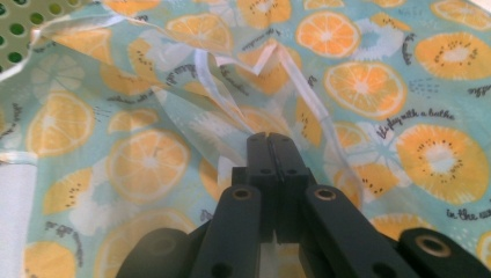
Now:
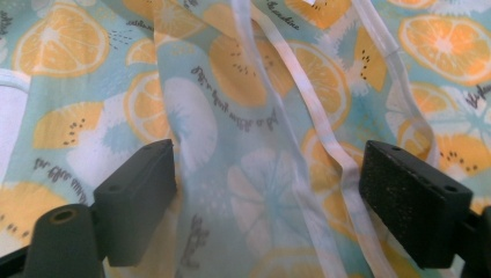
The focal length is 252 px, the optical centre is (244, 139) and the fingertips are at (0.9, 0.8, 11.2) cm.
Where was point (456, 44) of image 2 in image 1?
[371, 85]
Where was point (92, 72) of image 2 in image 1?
[82, 144]
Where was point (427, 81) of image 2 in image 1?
[346, 120]
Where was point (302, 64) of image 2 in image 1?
[253, 127]
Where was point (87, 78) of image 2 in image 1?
[79, 149]
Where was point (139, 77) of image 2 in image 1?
[118, 143]
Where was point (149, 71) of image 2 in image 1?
[126, 137]
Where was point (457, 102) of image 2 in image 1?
[369, 135]
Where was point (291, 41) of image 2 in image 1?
[242, 107]
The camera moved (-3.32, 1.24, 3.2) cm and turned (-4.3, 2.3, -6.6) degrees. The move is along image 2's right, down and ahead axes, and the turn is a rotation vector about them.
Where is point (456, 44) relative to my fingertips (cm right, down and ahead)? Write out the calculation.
Same point in image 1: (371, 85)
Lens distortion: small
Without the rotation = (371, 85) rotated by (4.3, -2.3, 6.6) degrees = (367, 81)
Disparity in x = 367 − 456 = -89 px
Pixels from centre = 367 − 244 = 123 px
Depth = (focal length × move right − pixels from centre × move ahead) / disparity = (252 × (-3.32) − 123 × 3.2) / (-89) = (-836.64 − 393.6) / (-89) = -1230.24 / (-89) = 13.8 cm
Right of the camera = (x − centre x) × depth / focal length = (456 − 244) × 13.8 / 252 = 11.6 cm
Down from the camera = (y − centre y) × depth / focal length = (44 − 139) × 13.8 / 252 = -5.2 cm
Offset = (right, down, depth) − fingertips = (11.6, -5.2, 13.8) − (0.9, 0.8, 11.2) = (10.7, -6.0, 2.6) cm
Is that point where the fingertips would close? no
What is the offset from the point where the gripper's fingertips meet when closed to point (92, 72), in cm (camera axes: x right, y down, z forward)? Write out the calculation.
Same point in image 1: (82, 144)
Lens distortion: small
Without the rotation = (82, 144) rotated by (4.3, -2.3, 6.6) degrees = (68, 105)
Disparity in y = 105 − 72 = 33 px
Pixels from centre = 105 − 139 = -34 px
Depth = (focal length × move down − pixels from centre × move ahead) / disparity = (252 × 1.24 − (-34) × 3.2) / 33 = (312.48 − (-108.8)) / 33 = 421.28 / 33 = 12.8 cm
Right of the camera = (x − centre x) × depth / focal length = (92 − 244) × 12.8 / 252 = -7.7 cm
Down from the camera = (y − centre y) × depth / focal length = (72 − 139) × 12.8 / 252 = -3.4 cm
Offset = (right, down, depth) − fingertips = (-7.7, -3.4, 12.8) − (0.9, 0.8, 11.2) = (-8.6, -4.2, 1.6) cm
Is that point where the fingertips would close? no
